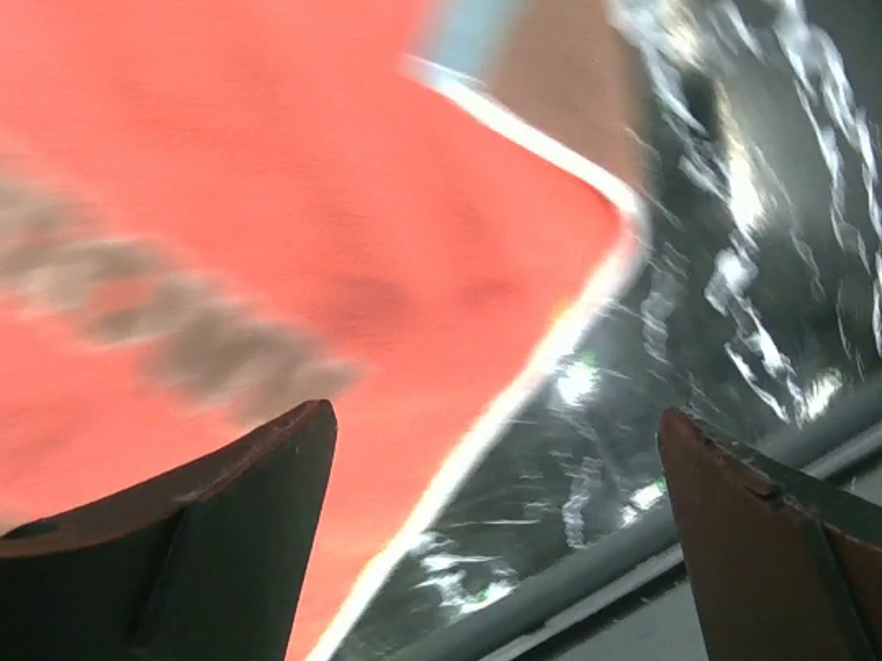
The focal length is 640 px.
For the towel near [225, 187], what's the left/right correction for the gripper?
87 mm left
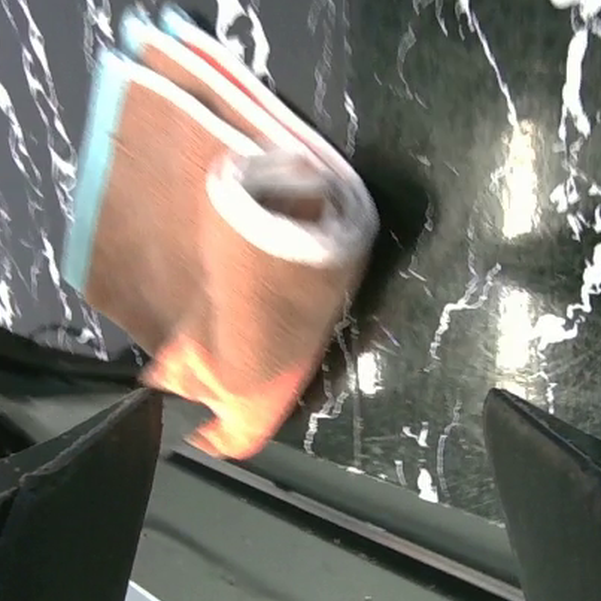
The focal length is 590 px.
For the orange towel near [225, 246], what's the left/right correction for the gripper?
30 mm left
